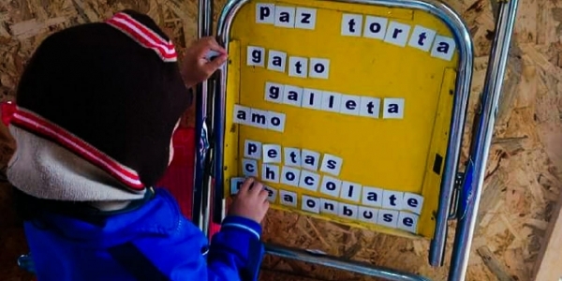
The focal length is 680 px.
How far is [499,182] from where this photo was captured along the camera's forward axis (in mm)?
1477

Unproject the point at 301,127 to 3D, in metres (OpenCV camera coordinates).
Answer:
(0.04, -0.02, 1.21)

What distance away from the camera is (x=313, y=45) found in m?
1.14

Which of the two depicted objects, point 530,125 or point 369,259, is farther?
point 369,259

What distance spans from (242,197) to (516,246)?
0.69m

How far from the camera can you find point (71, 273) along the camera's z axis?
942mm

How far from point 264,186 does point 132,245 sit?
1.37ft

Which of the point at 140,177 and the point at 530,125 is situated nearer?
the point at 140,177

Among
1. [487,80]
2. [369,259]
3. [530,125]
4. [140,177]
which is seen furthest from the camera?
[369,259]

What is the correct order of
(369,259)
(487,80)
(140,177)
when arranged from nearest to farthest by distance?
1. (140,177)
2. (487,80)
3. (369,259)

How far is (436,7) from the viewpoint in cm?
103

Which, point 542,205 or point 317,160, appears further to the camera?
point 542,205

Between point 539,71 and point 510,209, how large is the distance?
0.34 metres

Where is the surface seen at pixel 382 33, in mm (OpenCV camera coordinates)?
(163, -172, 1089)

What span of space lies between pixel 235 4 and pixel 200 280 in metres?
0.45

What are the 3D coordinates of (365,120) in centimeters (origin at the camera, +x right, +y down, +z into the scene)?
(14, -3, 116)

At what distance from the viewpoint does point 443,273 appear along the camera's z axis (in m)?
1.63

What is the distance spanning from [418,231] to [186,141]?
53cm

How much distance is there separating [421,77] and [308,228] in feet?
2.20

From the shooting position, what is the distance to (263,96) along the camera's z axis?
1210 millimetres

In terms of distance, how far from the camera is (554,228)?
57.6 inches

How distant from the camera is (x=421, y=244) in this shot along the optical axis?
5.26 feet

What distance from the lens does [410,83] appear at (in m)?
1.11
